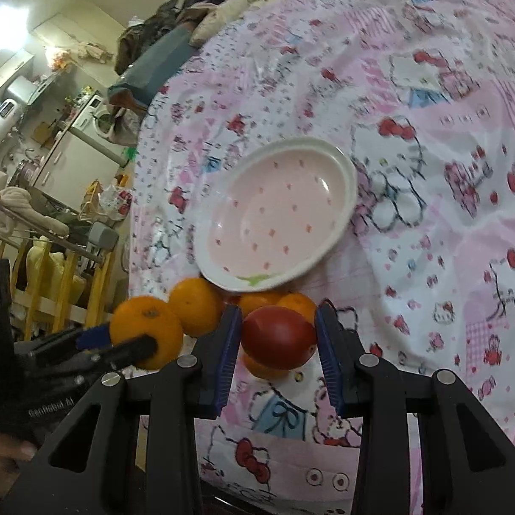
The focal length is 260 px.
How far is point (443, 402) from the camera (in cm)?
5.3
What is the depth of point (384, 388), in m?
0.064
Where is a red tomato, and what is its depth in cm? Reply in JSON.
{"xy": [278, 337], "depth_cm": 11.3}
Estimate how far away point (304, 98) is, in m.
0.326
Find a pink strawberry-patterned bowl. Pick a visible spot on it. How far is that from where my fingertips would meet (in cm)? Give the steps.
Where the fingertips would meet: pixel (280, 318), depth ≈ 12.9 cm
Pink strawberry-patterned bowl: pixel (272, 217), depth ≈ 29.9 cm
Forward = object depth - fingertip depth = 29.9 - 12.9 = 17.0 cm
Right of the fingertips ≈ -0.7 cm
Down from the fingertips ≈ -7.0 cm
Distance = sqrt(forward^2 + right^2 + down^2) = sqrt(17.0^2 + (-0.7)^2 + (-7.0)^2) = 18.4 cm
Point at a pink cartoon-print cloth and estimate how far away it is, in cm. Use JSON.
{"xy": [475, 104], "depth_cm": 18.7}
